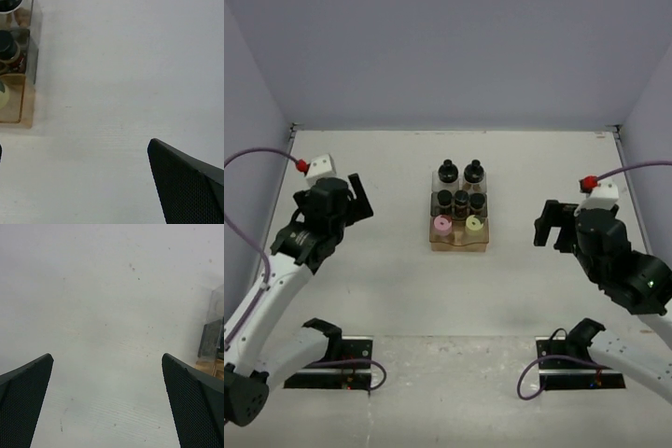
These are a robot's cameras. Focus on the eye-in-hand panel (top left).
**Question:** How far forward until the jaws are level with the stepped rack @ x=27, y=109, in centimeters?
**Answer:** About 18.0 cm

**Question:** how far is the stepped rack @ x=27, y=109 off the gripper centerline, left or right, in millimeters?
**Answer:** 79 mm to the left

